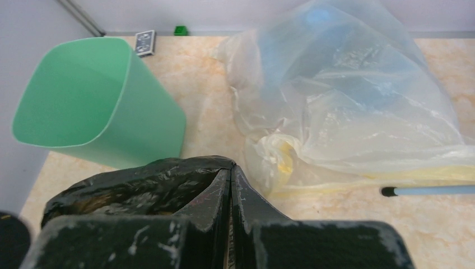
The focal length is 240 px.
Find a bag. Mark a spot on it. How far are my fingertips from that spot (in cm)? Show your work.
Where the fingertips would meet: pixel (231, 169), depth ≈ 14.9 cm
Bag: pixel (345, 116), depth ≈ 41.6 cm
Forward = object depth − fingertip depth = 41.6 − 14.9 = 26.7 cm
Right of the fingertips ≈ 18.9 cm
Down from the fingertips ≈ -5.5 cm
Straight-line distance = √(forward² + right² + down²) = √(26.7² + 18.9² + (-5.5)²) = 33.2 cm
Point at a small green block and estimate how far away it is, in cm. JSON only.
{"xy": [180, 29], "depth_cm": 76.4}
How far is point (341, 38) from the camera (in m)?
0.441
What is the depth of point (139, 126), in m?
0.430
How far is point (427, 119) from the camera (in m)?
0.359
